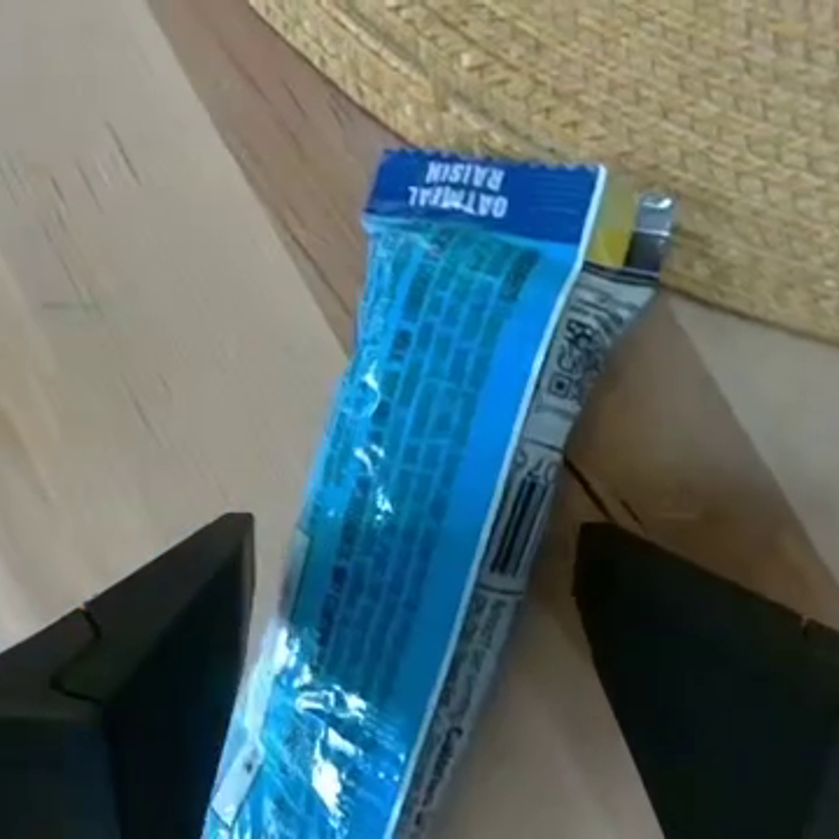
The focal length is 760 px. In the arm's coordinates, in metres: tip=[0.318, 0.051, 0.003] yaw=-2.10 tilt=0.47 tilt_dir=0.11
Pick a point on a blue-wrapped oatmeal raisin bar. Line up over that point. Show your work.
Blue-wrapped oatmeal raisin bar: pixel (443, 513)
Spot straight below the gripper: (434, 558)
Gap right in the picture: about 0.004 m
Gap up in the picture: about 0.008 m
Picture right, in the arm's axes = (cos(yaw), sin(yaw)) = (cos(-2.10), sin(-2.10)) = (-0.505, -0.863)
Picture up, in the arm's axes = (-sin(yaw), cos(yaw)) = (0.863, -0.505)
Move = gap right * picture right + gap up * picture up = 0.004 * (-0.505, -0.863) + 0.008 * (0.863, -0.505) = (0.005, -0.007) m
New position = tip + move = (0.318, 0.051) + (0.005, -0.007) = (0.323, 0.044) m
Length of the move = sqrt(0.005^2 + (-0.007)^2) = 0.009 m
Lined up to begin with (within 0.02 m)? 0.009 < 0.02, so yes
